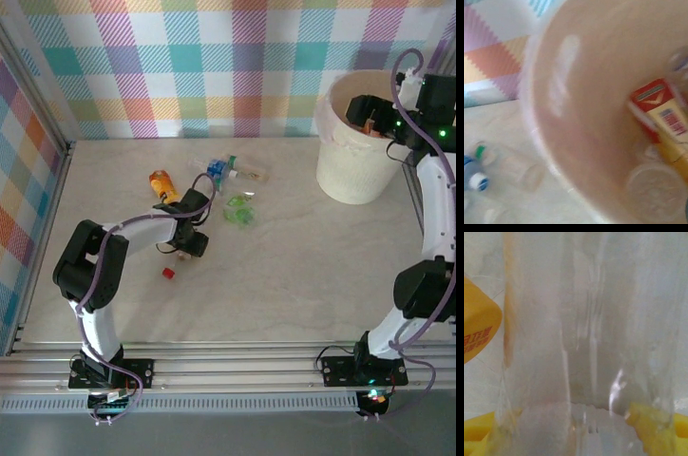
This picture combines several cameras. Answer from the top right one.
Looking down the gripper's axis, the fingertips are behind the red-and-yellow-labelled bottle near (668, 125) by 21.1 cm.
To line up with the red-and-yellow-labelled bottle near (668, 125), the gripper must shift right.
